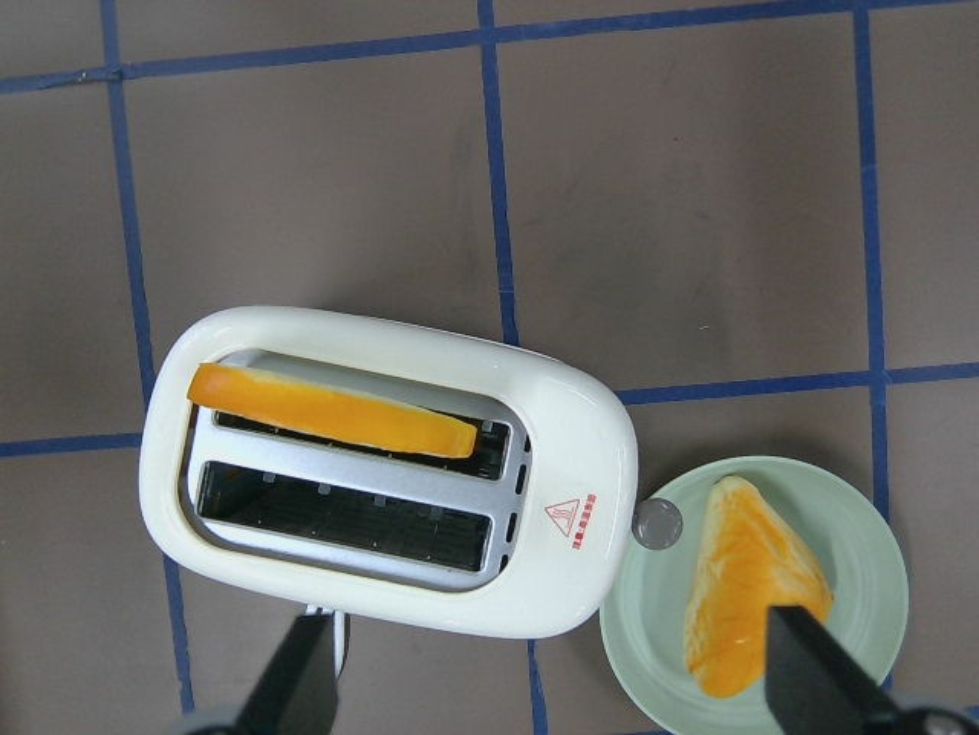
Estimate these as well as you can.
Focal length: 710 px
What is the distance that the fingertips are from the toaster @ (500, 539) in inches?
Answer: 6.3
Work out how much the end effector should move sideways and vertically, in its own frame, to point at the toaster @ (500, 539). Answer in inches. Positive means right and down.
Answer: [-0.4, 1.3]
